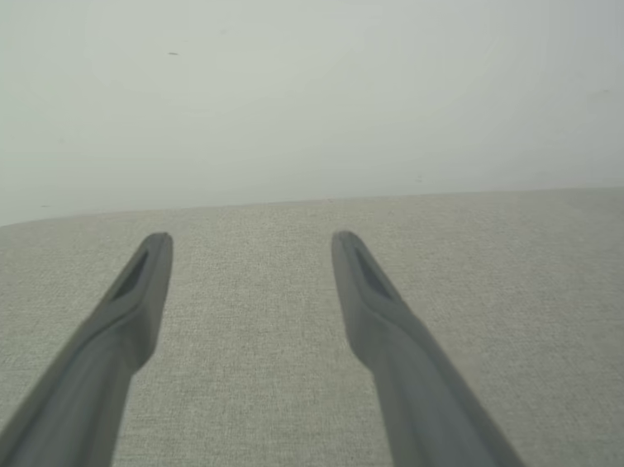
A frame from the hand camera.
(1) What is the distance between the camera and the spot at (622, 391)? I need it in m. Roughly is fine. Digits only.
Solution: 0.25
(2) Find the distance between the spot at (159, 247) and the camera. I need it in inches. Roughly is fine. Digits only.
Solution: 4
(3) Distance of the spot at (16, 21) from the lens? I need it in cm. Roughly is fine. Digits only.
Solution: 52
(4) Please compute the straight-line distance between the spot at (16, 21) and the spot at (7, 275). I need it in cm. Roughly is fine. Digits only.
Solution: 40
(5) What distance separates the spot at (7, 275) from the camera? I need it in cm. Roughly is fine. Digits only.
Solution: 36
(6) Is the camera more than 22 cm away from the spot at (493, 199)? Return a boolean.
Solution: True
